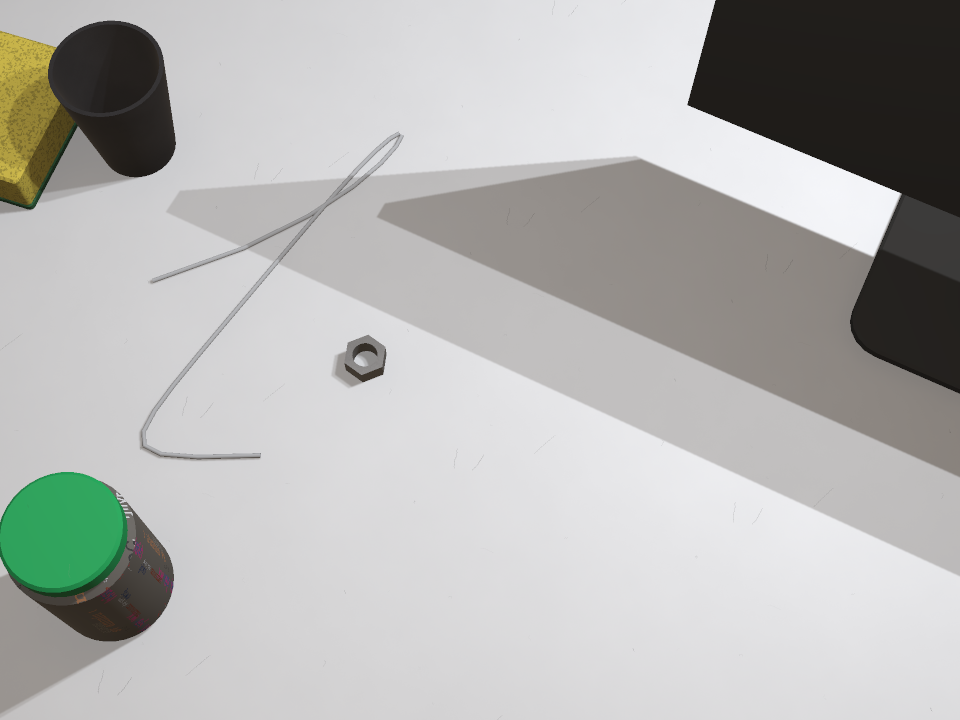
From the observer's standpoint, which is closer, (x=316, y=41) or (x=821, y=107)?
(x=821, y=107)

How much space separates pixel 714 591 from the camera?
0.845 m

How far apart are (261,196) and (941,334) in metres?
0.483

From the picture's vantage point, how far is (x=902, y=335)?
0.903 metres

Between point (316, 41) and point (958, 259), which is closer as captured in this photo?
point (958, 259)

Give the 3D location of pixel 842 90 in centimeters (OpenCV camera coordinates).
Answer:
(22.2, -16.5, 81.3)

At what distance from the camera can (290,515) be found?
0.861 metres

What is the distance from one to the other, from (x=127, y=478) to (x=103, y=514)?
146 mm

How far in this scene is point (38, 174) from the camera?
36.87 inches

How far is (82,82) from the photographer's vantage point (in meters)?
0.919

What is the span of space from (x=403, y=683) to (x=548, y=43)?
1.594 ft

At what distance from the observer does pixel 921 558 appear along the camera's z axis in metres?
0.854

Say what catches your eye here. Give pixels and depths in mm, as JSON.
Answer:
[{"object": "cup", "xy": [112, 83], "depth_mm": 940}]

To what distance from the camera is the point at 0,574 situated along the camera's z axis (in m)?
0.845

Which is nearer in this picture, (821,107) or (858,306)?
(821,107)

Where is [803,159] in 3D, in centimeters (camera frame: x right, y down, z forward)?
(23.5, -14.6, 96.8)

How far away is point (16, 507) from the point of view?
0.728 m

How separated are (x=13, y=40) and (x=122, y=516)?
0.411 m
